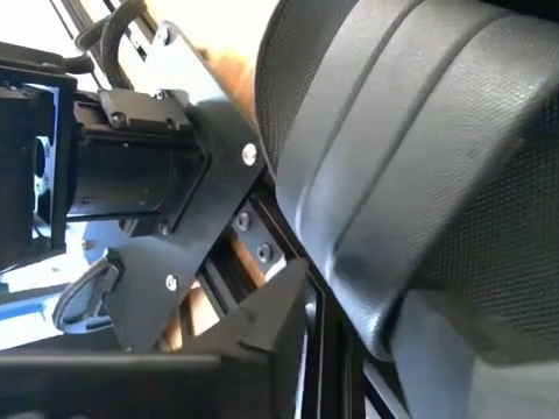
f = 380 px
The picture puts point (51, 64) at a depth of 16.9 centimetres.
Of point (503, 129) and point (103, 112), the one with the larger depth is point (103, 112).
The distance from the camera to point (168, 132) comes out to 19.4 centimetres.
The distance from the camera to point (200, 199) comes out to 21.9 centimetres.
